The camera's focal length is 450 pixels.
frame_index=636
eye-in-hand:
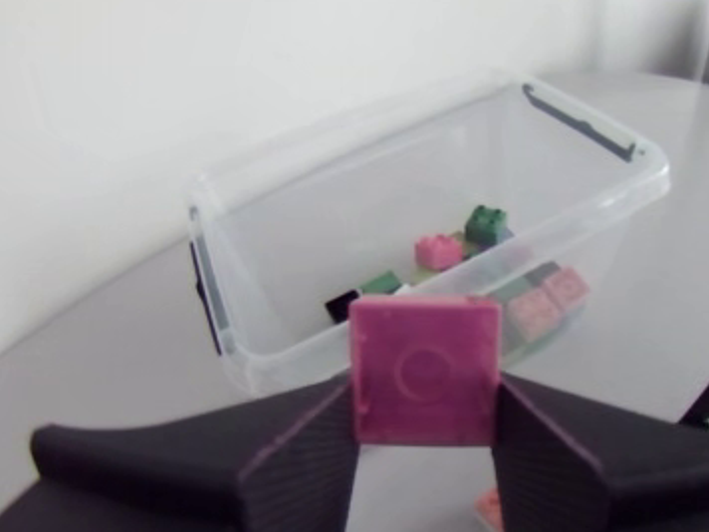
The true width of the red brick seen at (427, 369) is 0.030 m.
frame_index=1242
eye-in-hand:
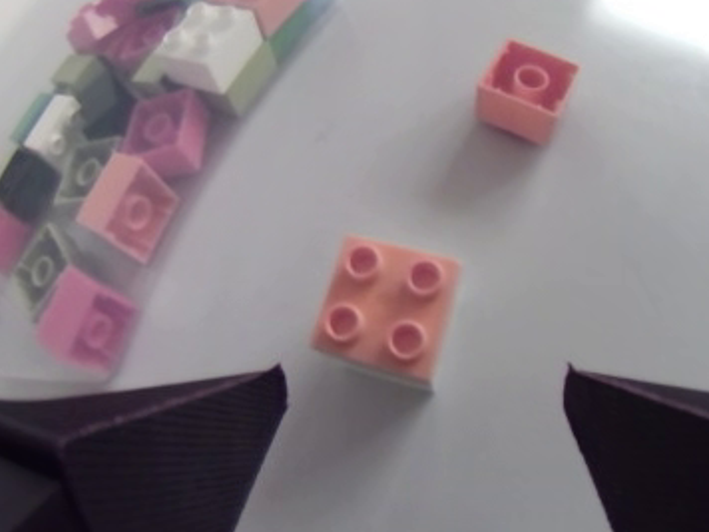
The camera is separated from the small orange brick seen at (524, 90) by 0.156 m.
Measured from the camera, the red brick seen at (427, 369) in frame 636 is 0.090 m away.
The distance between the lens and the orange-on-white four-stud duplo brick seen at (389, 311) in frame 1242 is 0.110 m.
